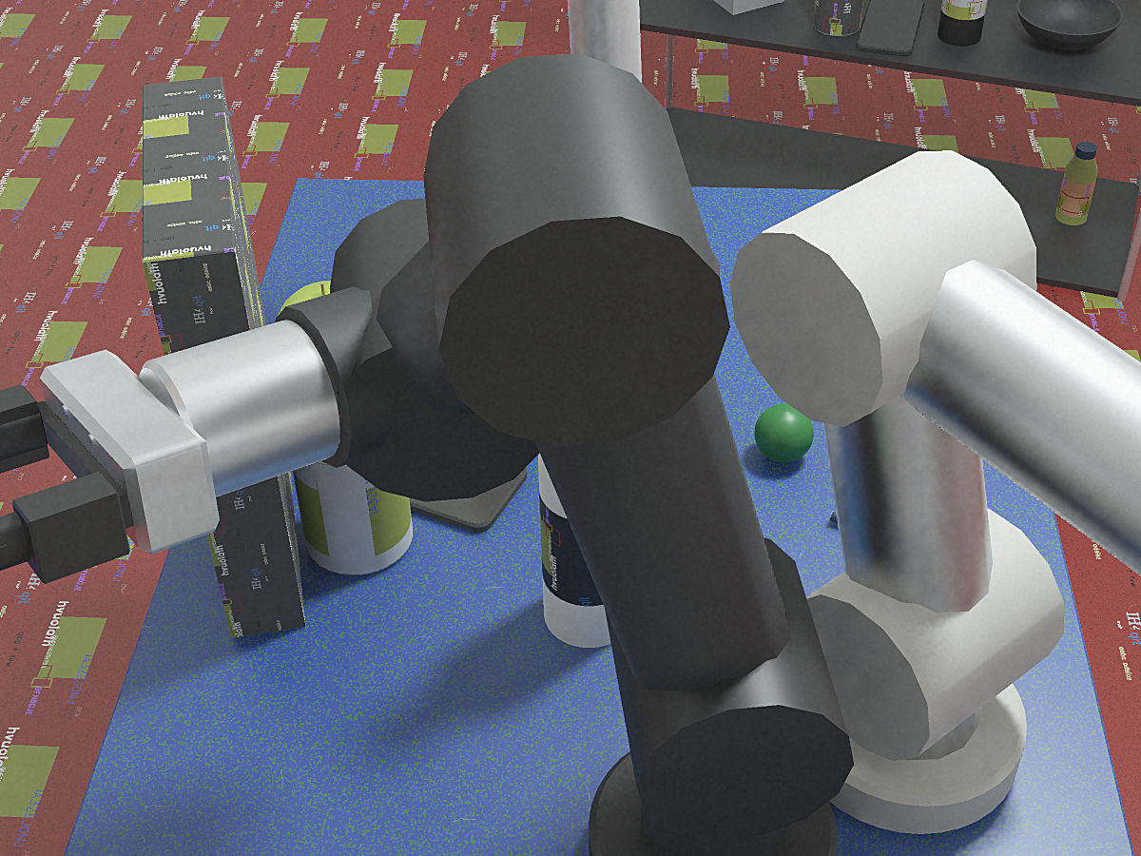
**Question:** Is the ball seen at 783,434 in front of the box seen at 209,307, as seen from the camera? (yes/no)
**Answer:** no

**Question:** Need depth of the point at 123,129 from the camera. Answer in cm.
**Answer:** 269.5 cm

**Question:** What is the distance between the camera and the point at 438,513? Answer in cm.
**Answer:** 111.5 cm

